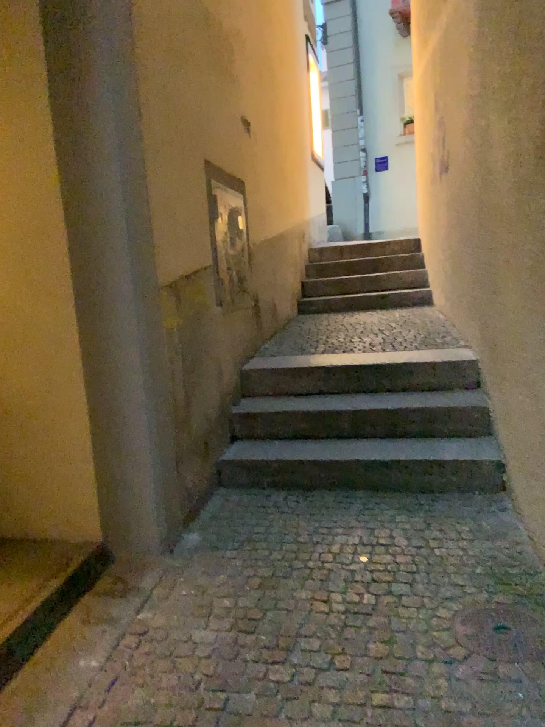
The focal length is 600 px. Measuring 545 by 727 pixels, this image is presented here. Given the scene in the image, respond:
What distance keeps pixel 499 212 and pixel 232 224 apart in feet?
5.08

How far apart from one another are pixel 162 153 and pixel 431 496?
1954 millimetres

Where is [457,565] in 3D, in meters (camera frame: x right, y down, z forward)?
(0.69, 0.77, 2.22)

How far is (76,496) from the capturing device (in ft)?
8.03

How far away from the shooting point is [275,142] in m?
4.89

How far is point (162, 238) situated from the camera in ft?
8.06

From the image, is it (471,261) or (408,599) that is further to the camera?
(471,261)

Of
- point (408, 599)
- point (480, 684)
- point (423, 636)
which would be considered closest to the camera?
point (480, 684)

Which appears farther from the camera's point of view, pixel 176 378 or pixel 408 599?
pixel 176 378

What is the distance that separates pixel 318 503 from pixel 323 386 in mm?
895

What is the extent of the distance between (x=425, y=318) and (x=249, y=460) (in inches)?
88.2

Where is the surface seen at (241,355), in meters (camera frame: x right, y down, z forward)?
(-0.19, 0.00, 3.76)

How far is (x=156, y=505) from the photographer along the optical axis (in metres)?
2.38

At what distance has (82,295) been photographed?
2.31m

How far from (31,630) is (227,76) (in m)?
3.02

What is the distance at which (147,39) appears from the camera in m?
2.39

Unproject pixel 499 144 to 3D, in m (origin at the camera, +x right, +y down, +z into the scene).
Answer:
(0.92, -0.85, 2.43)

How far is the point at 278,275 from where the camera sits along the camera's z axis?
493cm

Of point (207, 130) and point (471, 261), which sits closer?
point (207, 130)

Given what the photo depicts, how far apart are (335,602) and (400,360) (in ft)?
5.99

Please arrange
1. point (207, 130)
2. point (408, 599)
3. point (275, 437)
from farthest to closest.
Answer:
point (275, 437) → point (207, 130) → point (408, 599)

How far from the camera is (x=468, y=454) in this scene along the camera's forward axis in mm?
2918

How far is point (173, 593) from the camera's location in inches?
84.3
